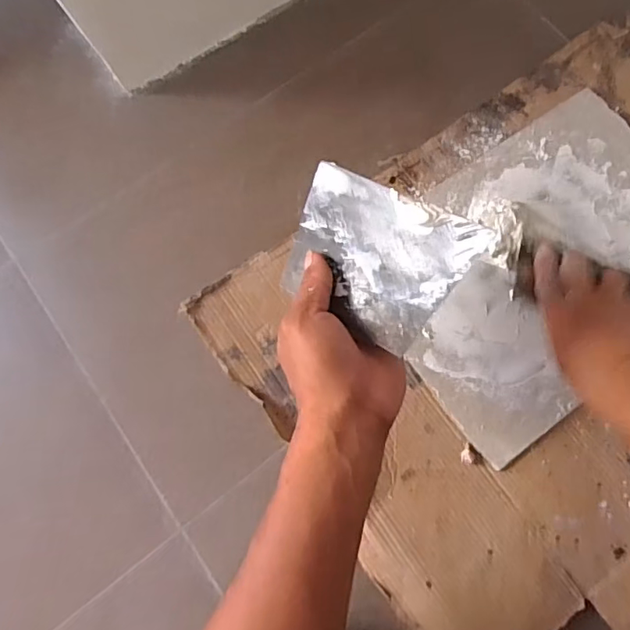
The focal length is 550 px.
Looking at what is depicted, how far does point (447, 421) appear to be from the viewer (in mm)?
482

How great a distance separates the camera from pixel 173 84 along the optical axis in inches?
23.47

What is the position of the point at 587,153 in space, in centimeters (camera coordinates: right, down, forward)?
(27.6, -16.3, 51.4)

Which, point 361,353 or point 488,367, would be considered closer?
point 361,353

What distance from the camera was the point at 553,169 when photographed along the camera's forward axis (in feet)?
1.687

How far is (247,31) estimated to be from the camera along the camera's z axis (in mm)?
596

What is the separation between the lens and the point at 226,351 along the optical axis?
0.492 meters

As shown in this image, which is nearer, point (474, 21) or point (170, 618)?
point (170, 618)

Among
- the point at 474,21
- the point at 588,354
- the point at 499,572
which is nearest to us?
the point at 588,354

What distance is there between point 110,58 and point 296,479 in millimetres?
456

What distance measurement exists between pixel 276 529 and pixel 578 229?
1.259 feet

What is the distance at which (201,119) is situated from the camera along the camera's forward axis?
1.928ft

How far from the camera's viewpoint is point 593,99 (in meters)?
0.528

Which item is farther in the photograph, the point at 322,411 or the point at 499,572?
the point at 499,572

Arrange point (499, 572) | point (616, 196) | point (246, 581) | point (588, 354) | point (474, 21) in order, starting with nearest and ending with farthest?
point (246, 581) → point (588, 354) → point (499, 572) → point (616, 196) → point (474, 21)

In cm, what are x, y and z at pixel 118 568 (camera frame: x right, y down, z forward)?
(-16.3, 21.1, 50.7)

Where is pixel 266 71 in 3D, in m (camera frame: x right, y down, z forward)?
(-0.052, -0.266, 0.581)

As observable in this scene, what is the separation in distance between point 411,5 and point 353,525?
0.522 metres

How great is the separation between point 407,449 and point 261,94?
392 mm

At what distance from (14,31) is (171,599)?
603 mm

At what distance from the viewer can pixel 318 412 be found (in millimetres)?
323

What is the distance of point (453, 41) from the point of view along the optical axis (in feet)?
1.821

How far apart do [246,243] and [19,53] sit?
1.137 ft
